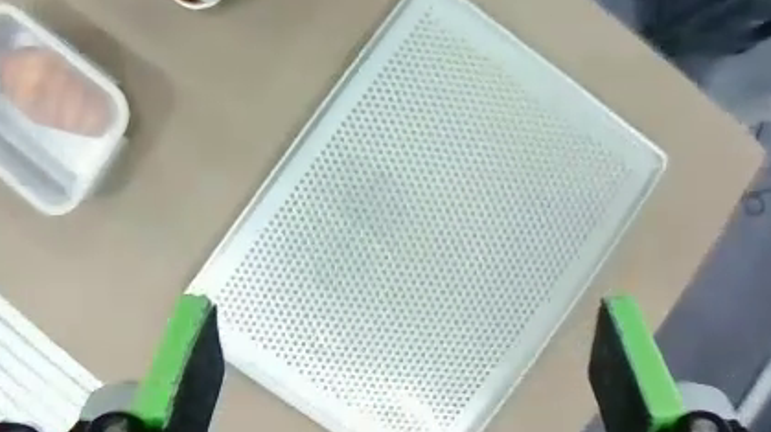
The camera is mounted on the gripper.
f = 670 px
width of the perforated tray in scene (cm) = 31.1
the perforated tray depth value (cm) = 61.6
